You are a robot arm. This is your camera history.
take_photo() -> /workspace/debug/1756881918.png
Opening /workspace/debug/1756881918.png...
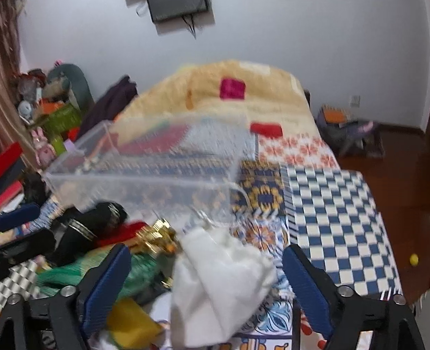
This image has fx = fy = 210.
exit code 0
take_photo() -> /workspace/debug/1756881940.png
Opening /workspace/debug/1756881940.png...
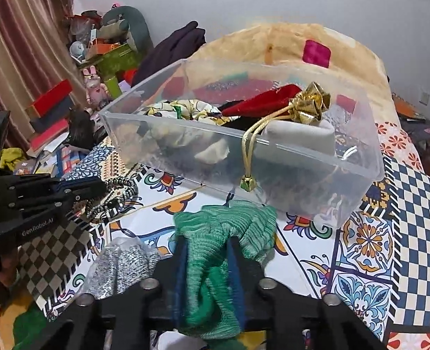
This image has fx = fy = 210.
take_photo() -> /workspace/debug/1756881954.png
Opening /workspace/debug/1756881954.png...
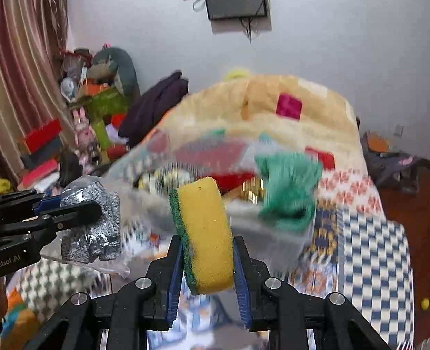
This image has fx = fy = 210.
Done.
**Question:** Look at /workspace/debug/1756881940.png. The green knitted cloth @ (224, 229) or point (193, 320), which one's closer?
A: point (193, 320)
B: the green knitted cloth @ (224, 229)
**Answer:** A: point (193, 320)

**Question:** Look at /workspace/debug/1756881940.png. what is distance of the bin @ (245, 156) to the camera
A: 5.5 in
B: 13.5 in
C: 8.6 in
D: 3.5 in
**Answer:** A: 5.5 in

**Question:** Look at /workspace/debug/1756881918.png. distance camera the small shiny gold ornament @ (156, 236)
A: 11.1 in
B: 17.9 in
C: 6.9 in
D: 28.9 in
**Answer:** C: 6.9 in

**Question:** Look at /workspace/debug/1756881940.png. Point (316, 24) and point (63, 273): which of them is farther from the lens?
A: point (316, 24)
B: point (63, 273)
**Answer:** A: point (316, 24)

